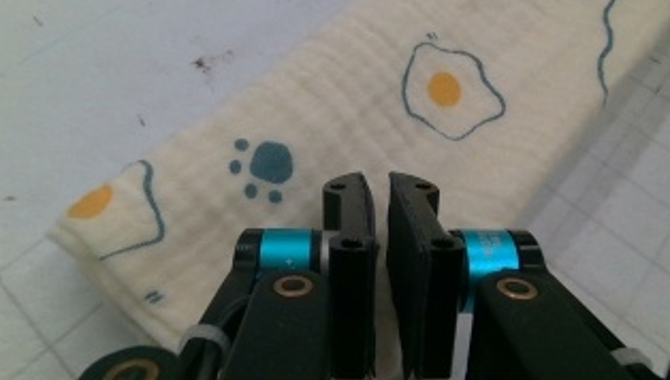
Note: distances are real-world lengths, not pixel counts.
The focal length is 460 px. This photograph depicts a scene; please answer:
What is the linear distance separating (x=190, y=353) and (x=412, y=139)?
2.77 inches

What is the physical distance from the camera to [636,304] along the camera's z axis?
119mm

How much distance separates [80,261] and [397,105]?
80mm

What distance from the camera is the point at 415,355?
0.262 feet

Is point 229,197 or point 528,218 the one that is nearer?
point 229,197

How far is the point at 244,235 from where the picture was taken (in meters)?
0.083

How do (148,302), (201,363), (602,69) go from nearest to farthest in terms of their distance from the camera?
1. (201,363)
2. (148,302)
3. (602,69)

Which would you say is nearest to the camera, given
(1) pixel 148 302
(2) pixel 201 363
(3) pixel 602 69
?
(2) pixel 201 363

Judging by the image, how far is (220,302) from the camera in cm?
7.3

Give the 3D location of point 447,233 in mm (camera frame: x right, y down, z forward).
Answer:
(19, 7, 78)

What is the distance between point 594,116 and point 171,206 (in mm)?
115

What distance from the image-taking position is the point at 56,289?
11.0cm

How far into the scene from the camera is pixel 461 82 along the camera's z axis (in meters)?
0.121

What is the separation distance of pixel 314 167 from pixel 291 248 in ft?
0.085

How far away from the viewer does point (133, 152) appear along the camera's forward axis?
130 mm

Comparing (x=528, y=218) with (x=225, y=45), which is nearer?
(x=528, y=218)

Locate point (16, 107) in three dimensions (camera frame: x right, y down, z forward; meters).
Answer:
(-0.094, -0.024, 0.134)

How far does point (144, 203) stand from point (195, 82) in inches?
2.30

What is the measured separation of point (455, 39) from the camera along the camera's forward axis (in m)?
0.127

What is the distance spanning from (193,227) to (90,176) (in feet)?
0.172

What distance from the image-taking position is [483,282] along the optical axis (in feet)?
0.232

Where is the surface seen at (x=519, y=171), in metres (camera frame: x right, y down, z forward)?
(0.043, -0.004, 0.109)
